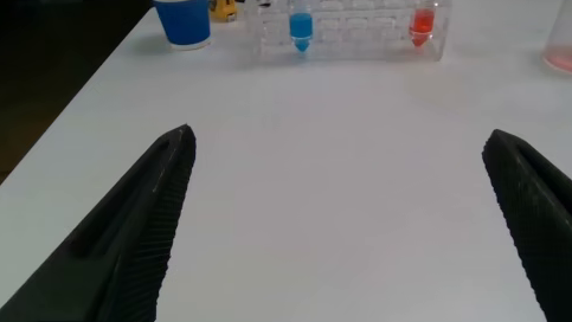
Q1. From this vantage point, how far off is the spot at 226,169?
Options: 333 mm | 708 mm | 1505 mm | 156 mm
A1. 333 mm

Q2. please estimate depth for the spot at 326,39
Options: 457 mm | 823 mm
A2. 457 mm

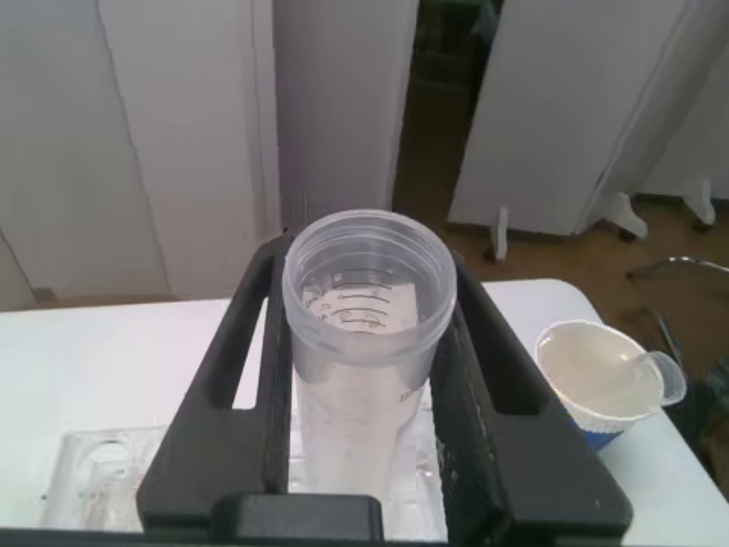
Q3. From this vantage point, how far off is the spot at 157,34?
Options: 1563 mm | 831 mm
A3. 831 mm

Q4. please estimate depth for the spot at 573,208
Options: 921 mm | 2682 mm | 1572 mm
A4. 1572 mm

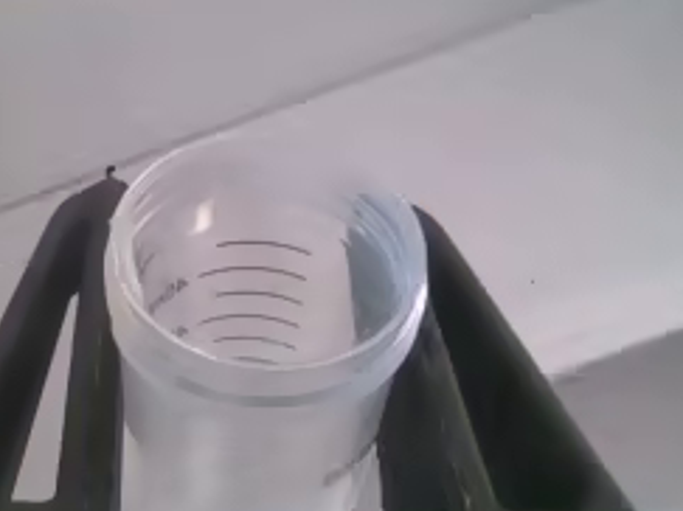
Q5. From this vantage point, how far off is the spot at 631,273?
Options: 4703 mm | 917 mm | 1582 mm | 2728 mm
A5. 917 mm

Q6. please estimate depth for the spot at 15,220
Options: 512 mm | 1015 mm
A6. 1015 mm

